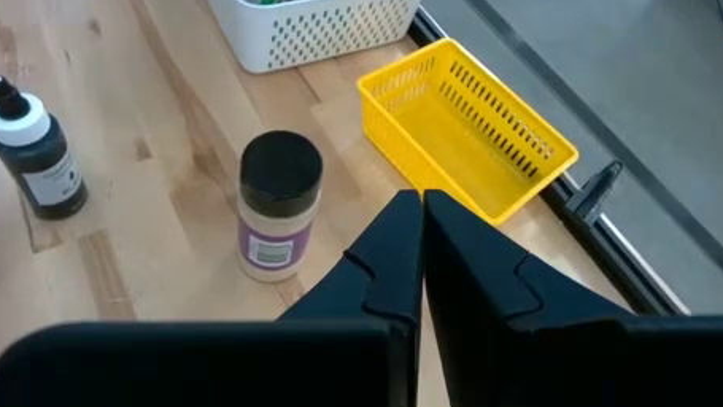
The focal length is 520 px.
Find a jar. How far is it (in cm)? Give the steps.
Location: (282, 161)
Edge pixels: (239, 201), (315, 211)
Size in the image = √((315 - 239)² + (211 - 201)²) = 77 px
Real size ≈ 4.2 cm
Distance = focal length × real size / size in the image = 520 × 4.2 / 77 = 28.4 cm
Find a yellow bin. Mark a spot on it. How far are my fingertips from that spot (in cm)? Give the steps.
Where the fingertips would meet: pixel (432, 219), depth ≈ 10.9 cm
Yellow bin: pixel (472, 147), depth ≈ 45.5 cm
Ahead = object depth - fingertip depth = 45.5 - 10.9 = 34.6 cm
Right of the fingertips ≈ 6.8 cm
Down from the fingertips ≈ -0.5 cm
Straight-line distance = √(ahead² + right² + down²) = √(34.6² + 6.8² + (-0.5)²) = 35.3 cm
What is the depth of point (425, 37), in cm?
51.3
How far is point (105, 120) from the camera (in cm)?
39.8
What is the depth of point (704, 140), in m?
1.821
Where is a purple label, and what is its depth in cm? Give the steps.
Location: (270, 251)
Edge pixels: (239, 243), (305, 247)
Size in the image = √((305 - 239)² + (247 - 243)²) = 66 px
Real size ≈ 4.1 cm
Distance = focal length × real size / size in the image = 520 × 4.1 / 66 = 32.3 cm
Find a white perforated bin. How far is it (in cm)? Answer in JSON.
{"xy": [293, 34], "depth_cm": 42.5}
